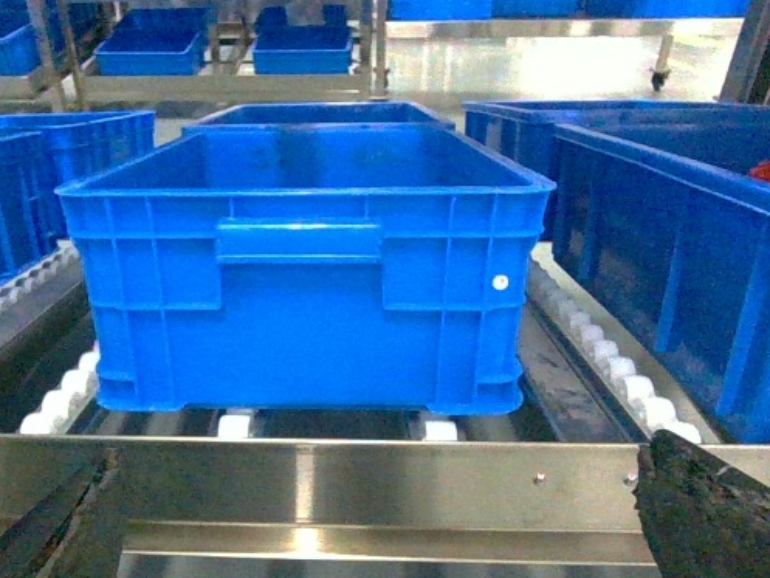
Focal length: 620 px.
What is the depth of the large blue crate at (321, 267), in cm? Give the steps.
Actual size ~ 29.1 cm
Edges: (83, 265), (526, 269)
Size in pixels = sqrt((526 - 83)**2 + (269 - 265)**2) = 443 px
Depth = focal length * actual size / size in pixels = 620 * 29.1 / 443 = 40.7 cm
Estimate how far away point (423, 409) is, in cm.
45.8
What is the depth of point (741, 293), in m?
0.42
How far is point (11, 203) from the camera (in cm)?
75.3
